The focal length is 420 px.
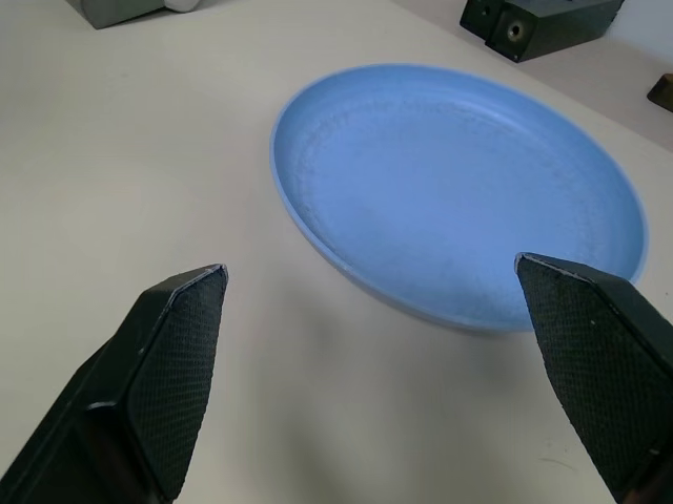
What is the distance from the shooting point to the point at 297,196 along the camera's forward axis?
20.8 centimetres

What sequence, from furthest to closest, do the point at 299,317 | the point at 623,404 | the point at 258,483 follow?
the point at 299,317 > the point at 258,483 > the point at 623,404

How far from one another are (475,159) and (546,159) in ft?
0.160

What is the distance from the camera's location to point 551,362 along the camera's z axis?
0.087 m

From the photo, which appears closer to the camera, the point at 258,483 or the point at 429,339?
the point at 258,483

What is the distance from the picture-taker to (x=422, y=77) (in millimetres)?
283

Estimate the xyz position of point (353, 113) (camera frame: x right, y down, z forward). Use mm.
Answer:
(14, -87, 263)

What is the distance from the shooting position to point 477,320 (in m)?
0.167

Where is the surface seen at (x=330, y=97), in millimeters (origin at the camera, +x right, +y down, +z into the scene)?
(-1, -96, 257)

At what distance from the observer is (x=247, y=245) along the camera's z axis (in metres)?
0.192

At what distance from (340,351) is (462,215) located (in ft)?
0.353

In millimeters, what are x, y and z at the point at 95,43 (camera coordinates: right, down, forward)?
(-173, -152, 301)

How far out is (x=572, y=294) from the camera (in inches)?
3.15

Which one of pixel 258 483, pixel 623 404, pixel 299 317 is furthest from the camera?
pixel 299 317

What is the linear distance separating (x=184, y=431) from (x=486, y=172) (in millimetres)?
229

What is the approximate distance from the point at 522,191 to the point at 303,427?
0.186 metres

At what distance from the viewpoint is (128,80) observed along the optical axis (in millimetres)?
274

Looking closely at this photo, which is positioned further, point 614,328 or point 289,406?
point 289,406

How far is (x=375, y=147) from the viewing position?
252 mm

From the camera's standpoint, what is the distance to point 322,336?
0.549 feet

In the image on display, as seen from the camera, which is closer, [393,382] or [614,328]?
[614,328]

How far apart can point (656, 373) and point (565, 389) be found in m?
0.024

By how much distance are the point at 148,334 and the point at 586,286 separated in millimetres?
77
